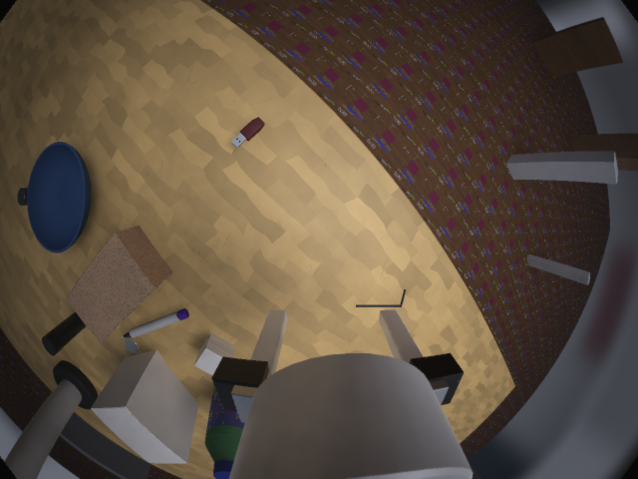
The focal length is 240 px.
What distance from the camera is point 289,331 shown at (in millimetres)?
247

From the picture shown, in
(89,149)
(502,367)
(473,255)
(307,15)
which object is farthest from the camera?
(473,255)

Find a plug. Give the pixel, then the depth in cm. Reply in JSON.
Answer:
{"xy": [248, 132], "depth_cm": 19.4}

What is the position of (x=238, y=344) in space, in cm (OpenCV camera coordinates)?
(-8.8, 11.6, 23.7)

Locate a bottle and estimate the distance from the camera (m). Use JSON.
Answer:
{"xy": [222, 437], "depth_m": 0.158}

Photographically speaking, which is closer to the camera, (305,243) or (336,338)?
(305,243)

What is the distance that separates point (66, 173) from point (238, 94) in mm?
221

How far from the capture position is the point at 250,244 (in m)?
0.222

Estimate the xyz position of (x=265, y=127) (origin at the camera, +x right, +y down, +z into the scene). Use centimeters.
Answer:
(-5.0, -10.6, 20.5)

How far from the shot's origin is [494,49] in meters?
0.945

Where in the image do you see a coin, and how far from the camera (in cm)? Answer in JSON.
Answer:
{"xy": [132, 345], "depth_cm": 20.6}

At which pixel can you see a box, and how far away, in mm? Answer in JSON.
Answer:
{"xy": [118, 280], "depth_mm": 154}

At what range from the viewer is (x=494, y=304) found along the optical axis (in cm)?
125.0

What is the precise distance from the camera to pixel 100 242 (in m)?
0.183

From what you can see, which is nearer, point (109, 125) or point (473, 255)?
point (109, 125)

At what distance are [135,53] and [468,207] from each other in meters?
1.318

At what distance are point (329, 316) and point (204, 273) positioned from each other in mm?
139

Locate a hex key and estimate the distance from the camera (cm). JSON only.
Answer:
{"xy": [399, 305], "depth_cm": 26.9}

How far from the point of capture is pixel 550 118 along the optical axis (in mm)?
1168

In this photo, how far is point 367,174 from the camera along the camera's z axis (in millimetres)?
235

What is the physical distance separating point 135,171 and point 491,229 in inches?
59.01

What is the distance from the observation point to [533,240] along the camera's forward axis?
1.267 m

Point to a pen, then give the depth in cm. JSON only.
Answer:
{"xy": [158, 323], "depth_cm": 20.3}
